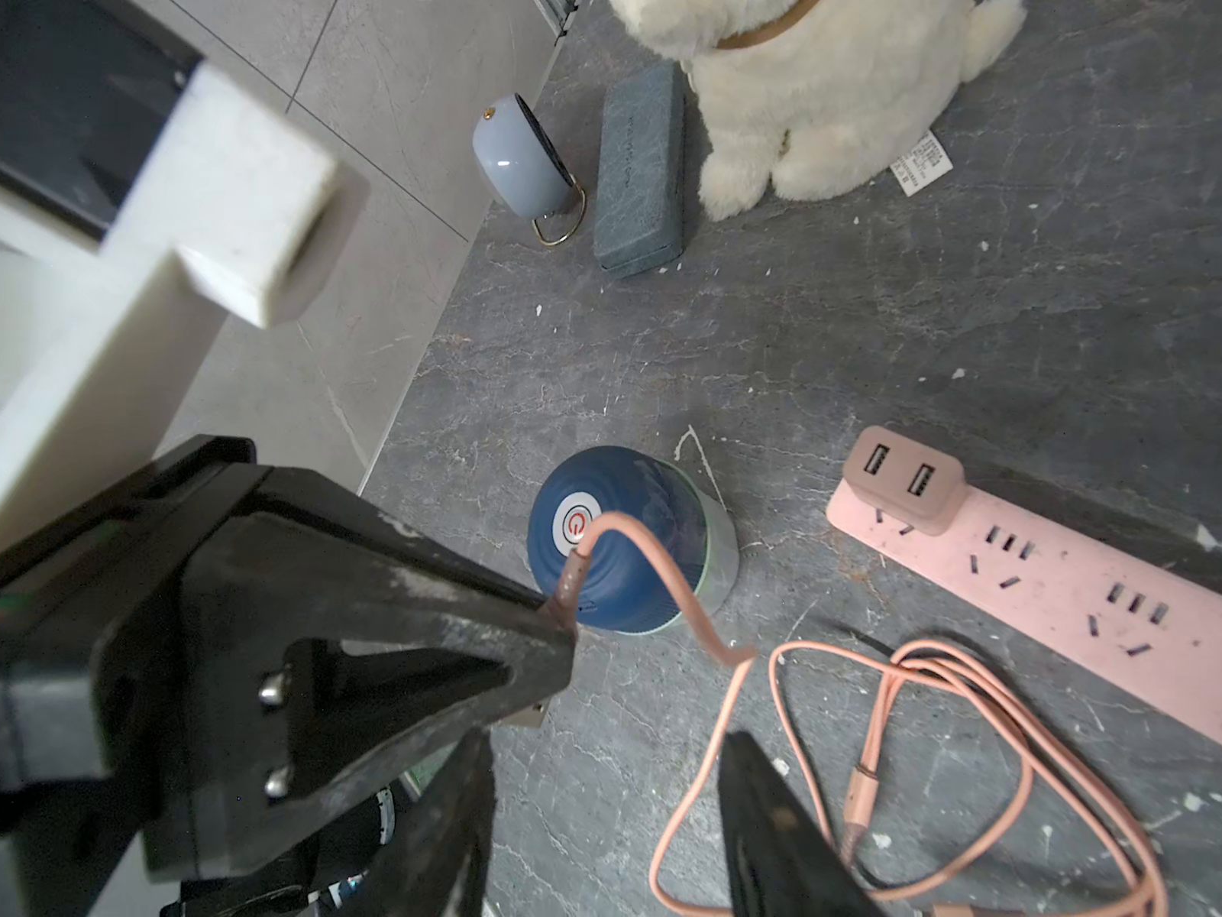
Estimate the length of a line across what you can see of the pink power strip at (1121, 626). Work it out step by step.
Physical size ≈ 4.4 cm
Edge pixels: (1096, 673), (1155, 566)
Apparent size = sqrt((1155 - 1096)^2 + (673 - 566)^2) = 122 px
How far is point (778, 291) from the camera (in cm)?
34.1
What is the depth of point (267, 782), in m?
0.098
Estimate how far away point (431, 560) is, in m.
0.122
